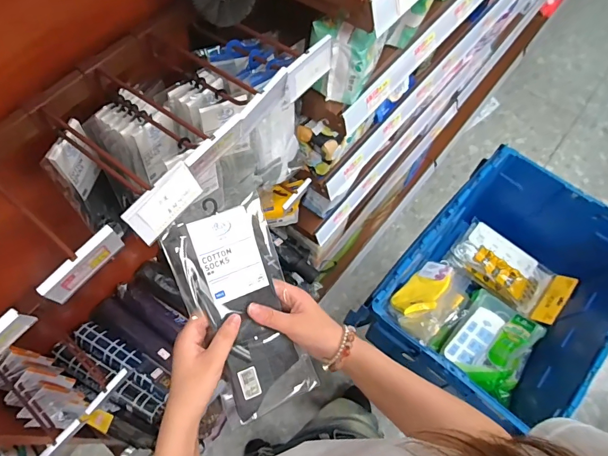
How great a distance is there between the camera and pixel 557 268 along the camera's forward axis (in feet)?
3.80

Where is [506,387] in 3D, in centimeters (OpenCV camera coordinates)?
(46.7, 37.6, 96.4)

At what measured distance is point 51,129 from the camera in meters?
0.45

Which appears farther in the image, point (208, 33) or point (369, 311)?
point (369, 311)

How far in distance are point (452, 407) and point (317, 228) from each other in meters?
0.57

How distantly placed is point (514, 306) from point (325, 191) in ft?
2.21

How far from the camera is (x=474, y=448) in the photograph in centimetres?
28.3

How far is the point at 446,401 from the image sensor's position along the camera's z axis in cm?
43.2

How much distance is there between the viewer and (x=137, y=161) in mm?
508

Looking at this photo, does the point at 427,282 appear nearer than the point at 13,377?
No

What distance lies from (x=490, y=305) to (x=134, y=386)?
0.89 metres

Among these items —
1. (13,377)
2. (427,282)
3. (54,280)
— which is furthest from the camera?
(427,282)

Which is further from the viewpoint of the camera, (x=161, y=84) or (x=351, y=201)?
(x=351, y=201)

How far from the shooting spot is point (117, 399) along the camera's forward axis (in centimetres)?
76.3

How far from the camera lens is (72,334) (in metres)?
0.82

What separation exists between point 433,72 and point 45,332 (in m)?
1.01

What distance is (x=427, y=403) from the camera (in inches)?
17.11

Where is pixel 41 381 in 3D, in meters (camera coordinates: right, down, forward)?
(-0.425, 0.249, 0.586)

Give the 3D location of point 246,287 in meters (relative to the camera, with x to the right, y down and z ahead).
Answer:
(-0.065, 0.067, 0.431)

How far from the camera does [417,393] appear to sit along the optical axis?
436 millimetres

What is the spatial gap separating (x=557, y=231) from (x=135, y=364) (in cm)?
110.1

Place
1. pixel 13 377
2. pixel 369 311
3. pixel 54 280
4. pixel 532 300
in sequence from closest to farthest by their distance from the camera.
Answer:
pixel 54 280
pixel 13 377
pixel 369 311
pixel 532 300

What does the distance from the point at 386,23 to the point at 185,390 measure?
46.4 cm
